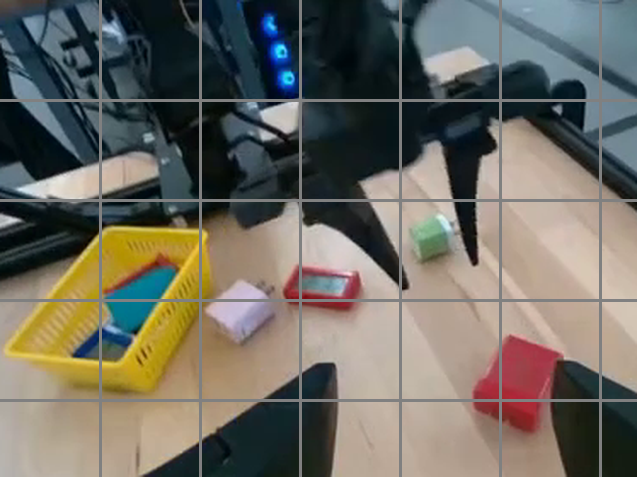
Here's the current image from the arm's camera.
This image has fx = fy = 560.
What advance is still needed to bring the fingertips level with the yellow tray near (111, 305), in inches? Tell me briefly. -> 13.4 inches ahead.
